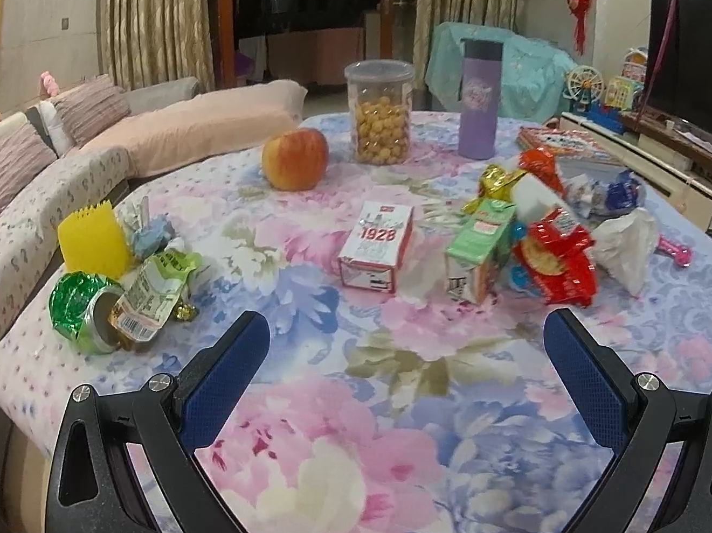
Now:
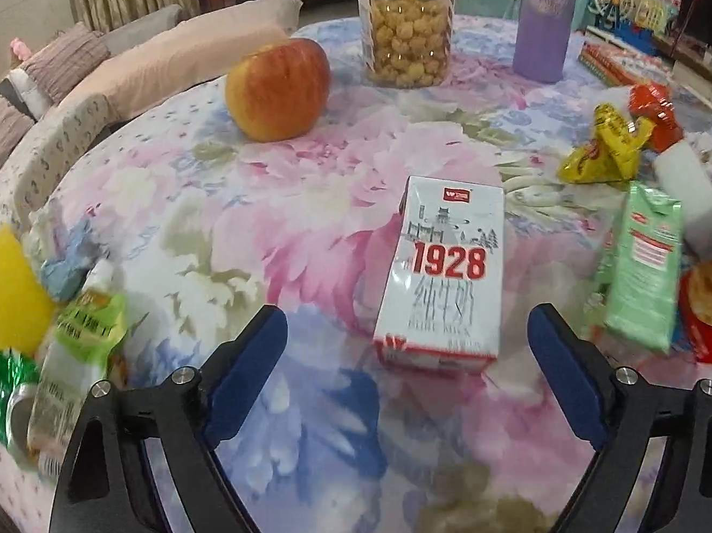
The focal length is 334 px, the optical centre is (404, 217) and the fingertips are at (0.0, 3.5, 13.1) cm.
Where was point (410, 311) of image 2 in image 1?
[355, 250]
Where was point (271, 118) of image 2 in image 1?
[292, 176]
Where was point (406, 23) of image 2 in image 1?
[378, 121]
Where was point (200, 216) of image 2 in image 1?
[247, 222]
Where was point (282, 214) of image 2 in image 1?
[296, 223]
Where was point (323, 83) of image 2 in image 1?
[324, 158]
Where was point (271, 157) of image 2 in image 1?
[290, 198]
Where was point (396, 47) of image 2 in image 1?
[372, 137]
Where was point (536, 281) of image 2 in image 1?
[431, 256]
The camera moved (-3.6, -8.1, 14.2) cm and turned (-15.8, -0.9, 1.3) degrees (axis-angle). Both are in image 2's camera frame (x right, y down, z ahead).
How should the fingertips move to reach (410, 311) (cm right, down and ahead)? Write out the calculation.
Match in image 1: (355, 250)
Lens distortion: small
Corrected for the turn = (355, 250) rotated by (15.8, 0.9, -1.3) degrees = (360, 158)
Parallax in y = 158 − 311 = -153 px
Pixels from centre = 158 − 217 = -59 px
Depth = (focal length × move down − pixels from centre × move ahead) ÷ parallax = (334 × (-8.1) − (-59) × 14.2) ÷ (-153) = (-2705.4 − (-837.8)) ÷ (-153) = -1867.6 ÷ (-153) = 12.2 cm
Right of the camera = (x − centre x) × depth ÷ focal length = (410 − 404) × 12.2 ÷ 334 = 0.2 cm
Down from the camera = (y − centre y) × depth ÷ focal length = (311 − 217) × 12.2 ÷ 334 = 3.4 cm
Offset = (right, down, depth) − fingertips = (0.2, 3.4, 12.2) − (0.0, 3.5, 13.1) = (0.2, -0.1, -0.9) cm
Between the fingers? yes
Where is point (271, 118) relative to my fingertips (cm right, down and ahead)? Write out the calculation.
Match in image 1: (292, 176)
Lens distortion: too large to triangulate
Depth ≈ 22.7 cm
Right of the camera ≈ -9.9 cm
Down from the camera ≈ -7.4 cm
Offset = (right, down, depth) − fingertips = (-9.9, -7.4, 22.7) − (0.0, 3.5, 13.1) = (-9.9, -10.9, 9.6) cm
Between the fingers? no
